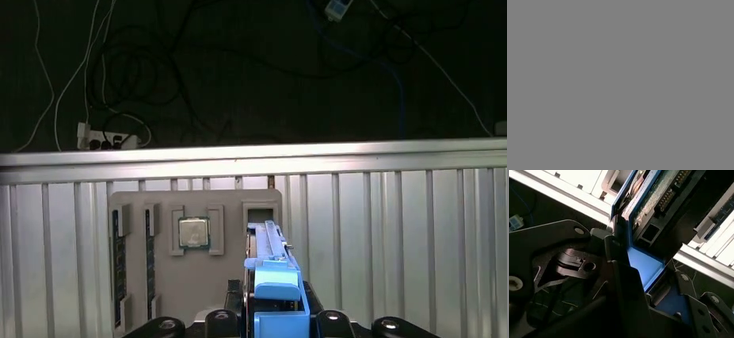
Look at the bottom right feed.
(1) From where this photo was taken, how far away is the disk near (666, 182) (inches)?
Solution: 5.0in
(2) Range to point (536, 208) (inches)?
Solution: 49.5in
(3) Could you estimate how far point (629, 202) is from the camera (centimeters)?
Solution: 18.6cm
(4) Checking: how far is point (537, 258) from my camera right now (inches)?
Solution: 3.4in
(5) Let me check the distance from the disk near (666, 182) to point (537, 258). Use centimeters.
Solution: 8.3cm
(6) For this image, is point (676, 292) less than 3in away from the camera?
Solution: no
